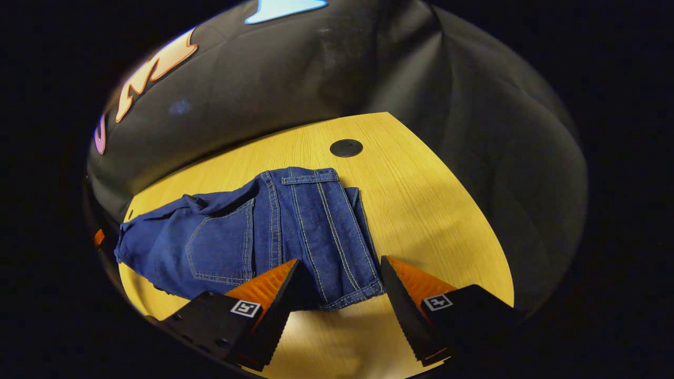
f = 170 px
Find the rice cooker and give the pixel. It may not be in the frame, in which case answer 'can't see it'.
can't see it

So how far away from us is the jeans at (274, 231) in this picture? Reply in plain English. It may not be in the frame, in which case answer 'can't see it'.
It's about 161 mm away.

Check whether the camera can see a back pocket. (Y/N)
Y

